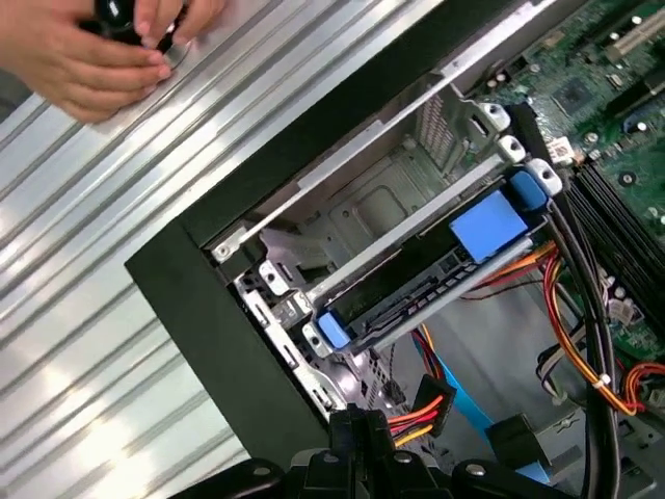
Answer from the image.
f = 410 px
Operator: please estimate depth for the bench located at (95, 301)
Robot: 38.8 cm.
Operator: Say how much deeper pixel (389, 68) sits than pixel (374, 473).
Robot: 5.6 cm.
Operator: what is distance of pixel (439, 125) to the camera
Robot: 24.2 cm.
